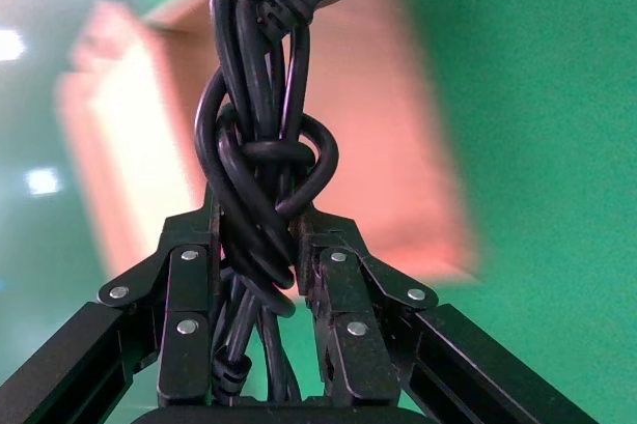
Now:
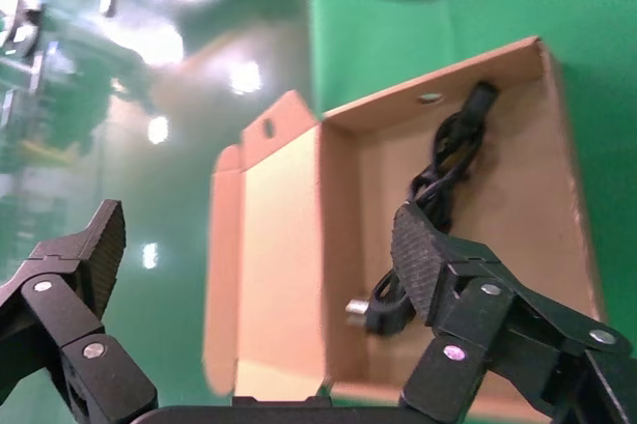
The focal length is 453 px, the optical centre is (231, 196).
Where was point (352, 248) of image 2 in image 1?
hidden
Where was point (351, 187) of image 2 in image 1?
hidden
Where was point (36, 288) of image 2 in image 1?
on the gripper
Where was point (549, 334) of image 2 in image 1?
on the gripper
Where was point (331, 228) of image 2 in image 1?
hidden
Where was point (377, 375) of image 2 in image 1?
hidden
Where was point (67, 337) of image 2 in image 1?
on the gripper
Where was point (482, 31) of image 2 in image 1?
out of view
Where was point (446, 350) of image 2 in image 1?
on the gripper
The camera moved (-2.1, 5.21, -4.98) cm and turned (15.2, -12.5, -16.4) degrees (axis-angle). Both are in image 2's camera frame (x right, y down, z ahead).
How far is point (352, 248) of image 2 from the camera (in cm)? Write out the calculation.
In image 1: hidden, so can't triangulate
Depth by eye ≈ 36.6 cm
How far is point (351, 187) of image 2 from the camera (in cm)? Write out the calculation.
In image 1: hidden, so can't triangulate
Depth by eye ≈ 38.3 cm
